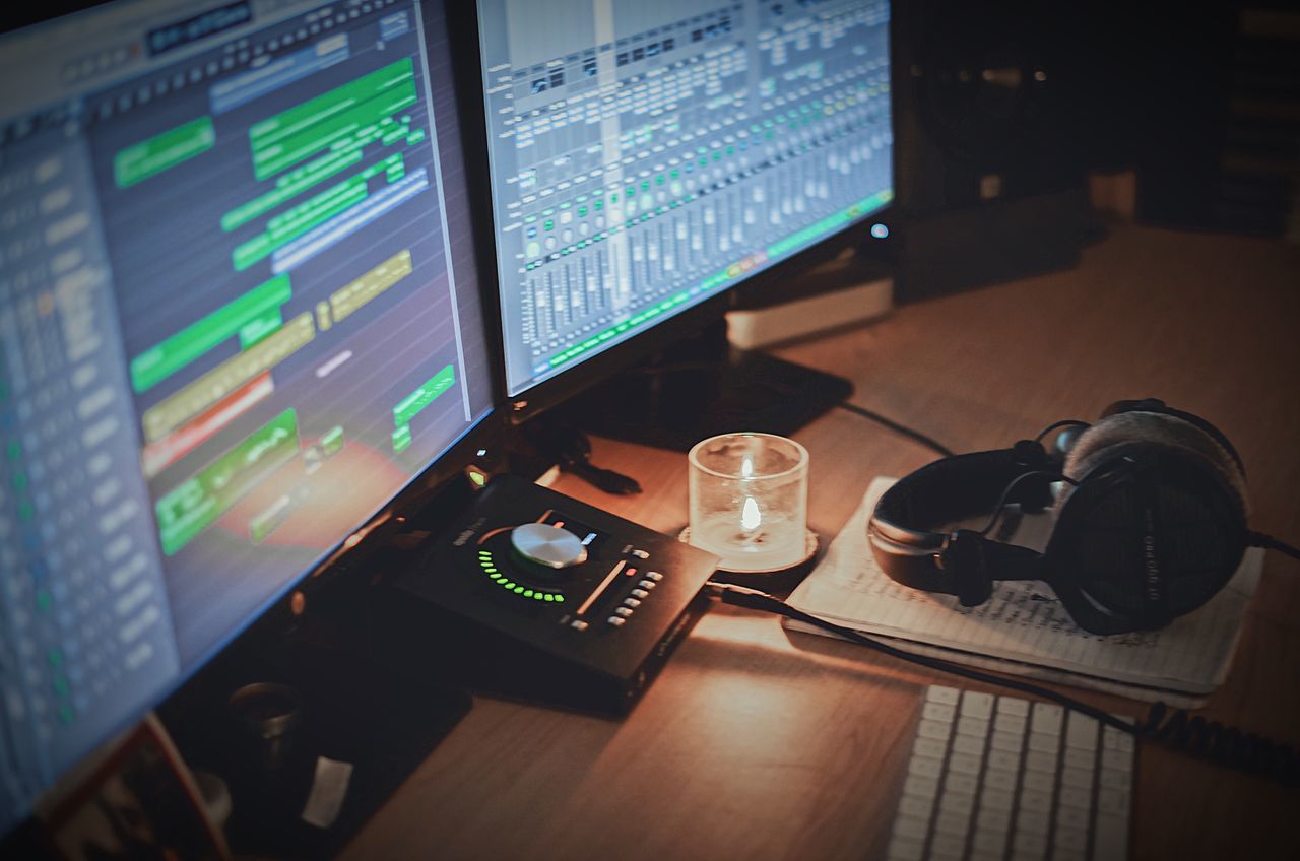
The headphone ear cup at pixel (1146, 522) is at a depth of 928 millimeters.
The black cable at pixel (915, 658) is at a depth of 942 millimeters.
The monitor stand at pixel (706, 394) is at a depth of 1166 millimeters.
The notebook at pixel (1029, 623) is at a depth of 954 millimeters.
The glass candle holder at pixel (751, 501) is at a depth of 1006 millimeters.
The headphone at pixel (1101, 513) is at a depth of 932 millimeters.
